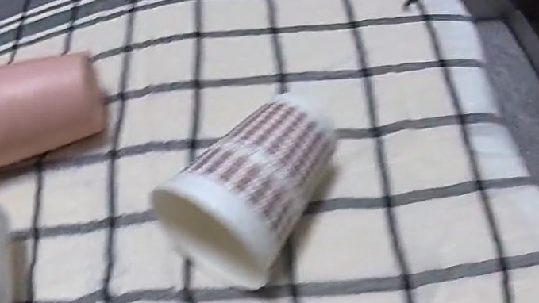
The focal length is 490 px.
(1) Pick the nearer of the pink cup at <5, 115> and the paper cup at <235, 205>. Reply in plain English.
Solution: Of the pink cup at <5, 115> and the paper cup at <235, 205>, the camera is closer to the paper cup.
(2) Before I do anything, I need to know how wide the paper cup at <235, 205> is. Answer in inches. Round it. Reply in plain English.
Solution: Measured across, the paper cup at <235, 205> comes to 2 inches.
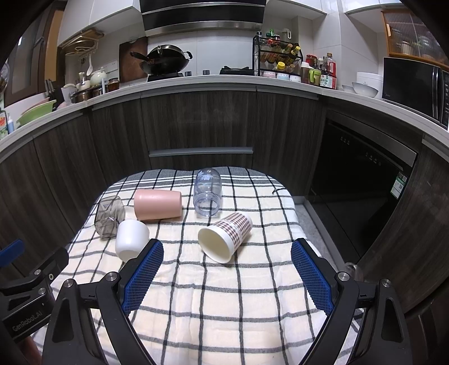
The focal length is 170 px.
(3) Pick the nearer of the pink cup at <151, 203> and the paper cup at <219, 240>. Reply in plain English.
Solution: Of the pink cup at <151, 203> and the paper cup at <219, 240>, the camera is closer to the paper cup.
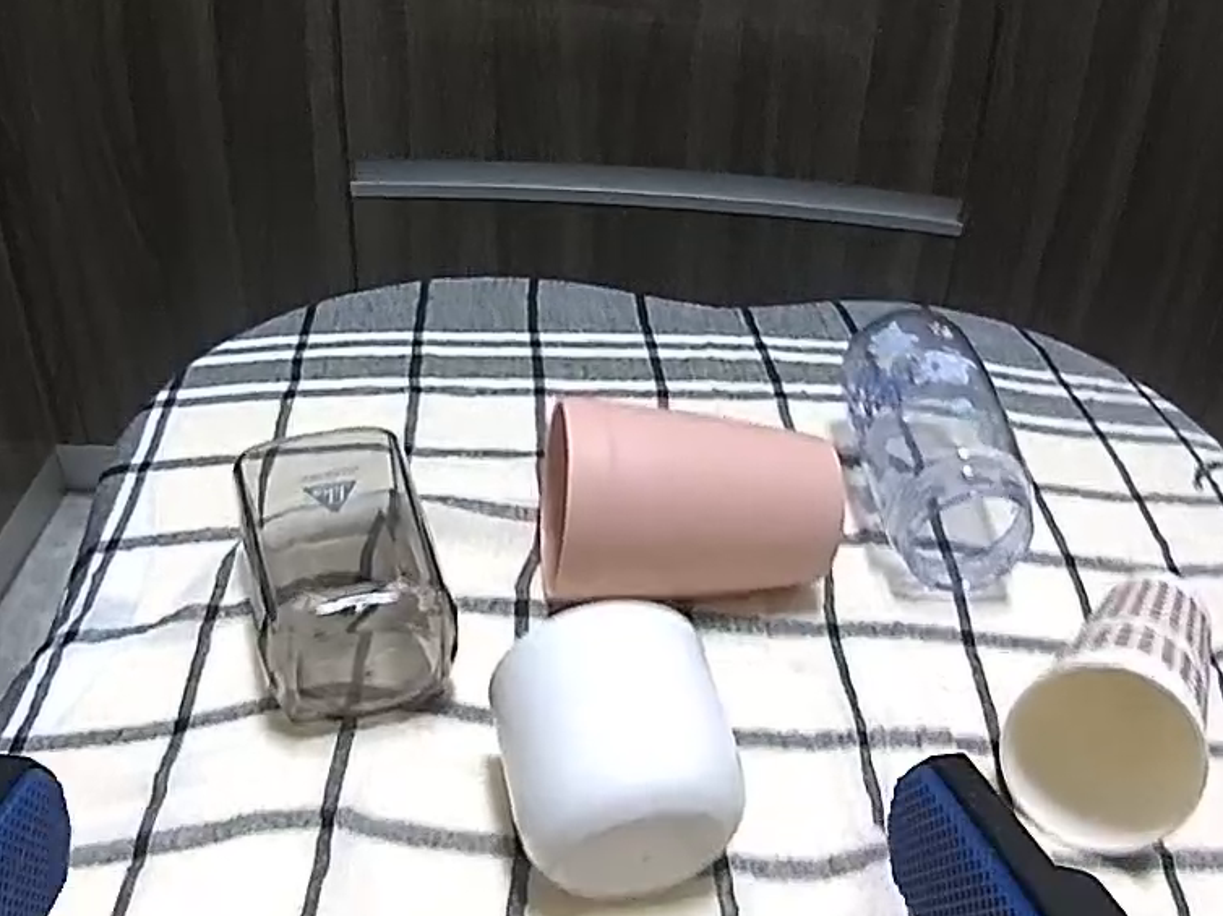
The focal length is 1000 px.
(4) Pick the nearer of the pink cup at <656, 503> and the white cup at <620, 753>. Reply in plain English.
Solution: Of the pink cup at <656, 503> and the white cup at <620, 753>, the camera is closer to the white cup.
